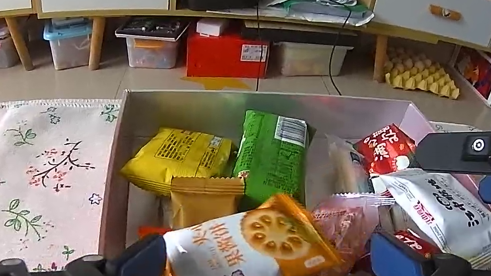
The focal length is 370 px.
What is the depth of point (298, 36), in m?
0.998
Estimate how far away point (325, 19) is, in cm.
93.2
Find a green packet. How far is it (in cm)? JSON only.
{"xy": [270, 164], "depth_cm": 22.7}
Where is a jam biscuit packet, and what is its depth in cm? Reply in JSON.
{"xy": [231, 261], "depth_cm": 15.4}
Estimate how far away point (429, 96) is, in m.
1.159
